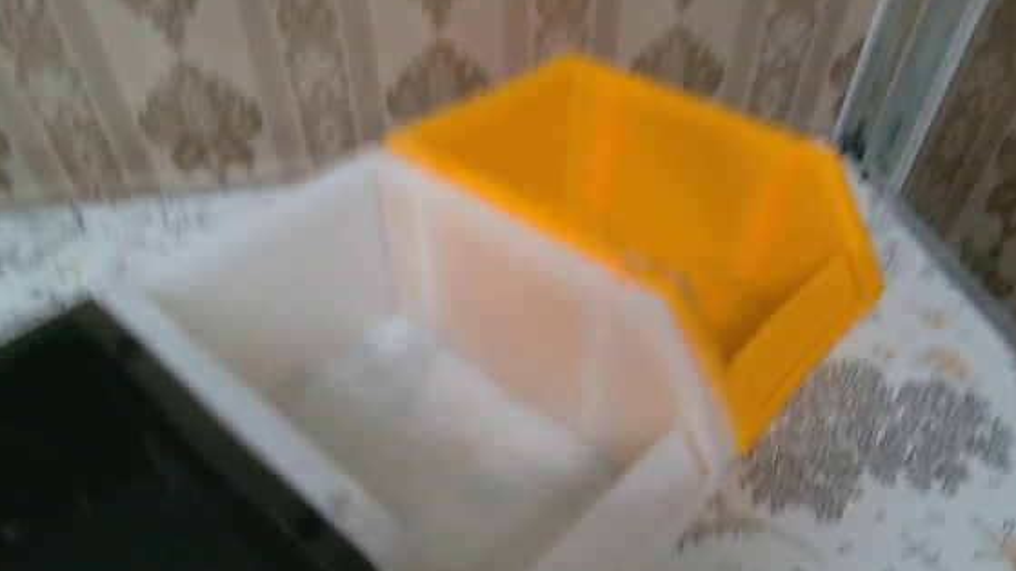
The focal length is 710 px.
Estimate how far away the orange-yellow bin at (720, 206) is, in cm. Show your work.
Real size ≈ 17.8 cm
Opposite edges: (526, 76), (834, 340)
Size in pixels = √((834 − 526)² + (340 − 76)²) = 406 px
Depth = focal length × real size ÷ size in pixels = 710 × 17.8 ÷ 406 = 31.1 cm
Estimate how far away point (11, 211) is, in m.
0.392
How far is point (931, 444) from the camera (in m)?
0.284
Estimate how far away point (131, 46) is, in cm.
37.4
